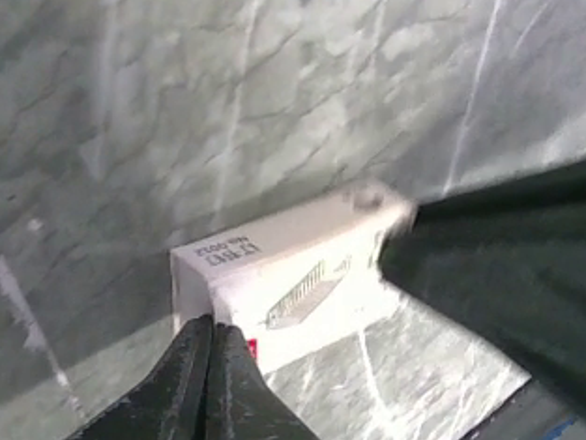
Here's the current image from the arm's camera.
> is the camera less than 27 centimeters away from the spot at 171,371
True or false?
true
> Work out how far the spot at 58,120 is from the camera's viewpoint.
11.9 centimeters
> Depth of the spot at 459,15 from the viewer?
17.6 centimeters
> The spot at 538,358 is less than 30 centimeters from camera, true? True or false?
true
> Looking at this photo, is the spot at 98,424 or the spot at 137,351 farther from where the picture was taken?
the spot at 137,351
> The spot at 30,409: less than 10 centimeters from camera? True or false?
false
